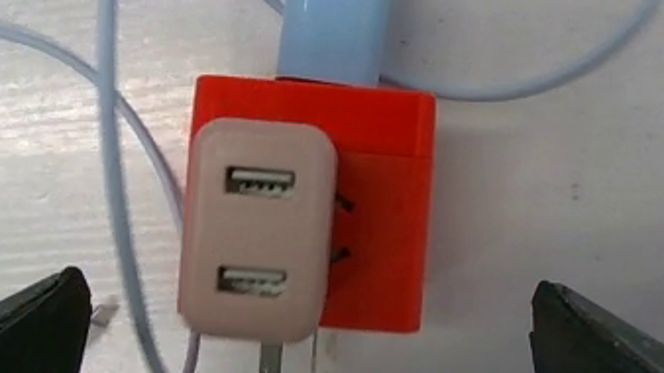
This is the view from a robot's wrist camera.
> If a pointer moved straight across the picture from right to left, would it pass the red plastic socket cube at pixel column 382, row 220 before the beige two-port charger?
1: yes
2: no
1
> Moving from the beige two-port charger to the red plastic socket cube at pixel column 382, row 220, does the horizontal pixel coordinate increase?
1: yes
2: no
1
